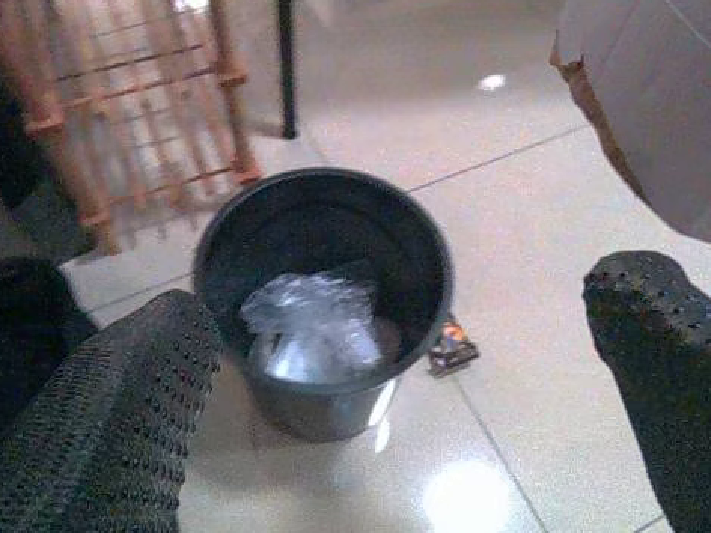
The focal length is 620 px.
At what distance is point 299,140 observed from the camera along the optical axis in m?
0.965

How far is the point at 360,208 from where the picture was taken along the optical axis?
2.230 ft

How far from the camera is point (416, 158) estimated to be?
95.8 cm

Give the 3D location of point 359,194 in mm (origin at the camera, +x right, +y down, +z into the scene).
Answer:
(4, -77, 664)

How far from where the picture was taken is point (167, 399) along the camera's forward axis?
0.082 meters

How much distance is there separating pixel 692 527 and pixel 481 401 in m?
0.724

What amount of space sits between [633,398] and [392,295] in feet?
2.104

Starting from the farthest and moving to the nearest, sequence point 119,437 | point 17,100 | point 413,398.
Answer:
1. point 413,398
2. point 17,100
3. point 119,437

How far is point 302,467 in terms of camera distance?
730mm

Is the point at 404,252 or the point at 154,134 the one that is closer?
the point at 404,252

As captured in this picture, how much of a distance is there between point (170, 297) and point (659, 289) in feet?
0.232

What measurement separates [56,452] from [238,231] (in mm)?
596

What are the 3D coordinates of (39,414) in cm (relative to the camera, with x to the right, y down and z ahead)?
(-3.4, 1.6, 6.6)

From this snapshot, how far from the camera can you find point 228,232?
629mm

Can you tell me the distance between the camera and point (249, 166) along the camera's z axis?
82.1cm

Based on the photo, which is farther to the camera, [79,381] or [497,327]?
[497,327]

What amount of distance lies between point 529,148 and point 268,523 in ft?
2.217

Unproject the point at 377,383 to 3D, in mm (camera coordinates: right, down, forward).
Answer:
(20, 105, 551)

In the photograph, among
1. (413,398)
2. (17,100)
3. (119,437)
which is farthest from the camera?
(413,398)

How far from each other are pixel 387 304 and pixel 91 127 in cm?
54.9

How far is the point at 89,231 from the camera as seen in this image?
0.829 metres

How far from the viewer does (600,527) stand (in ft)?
2.318

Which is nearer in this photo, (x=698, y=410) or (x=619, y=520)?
(x=698, y=410)
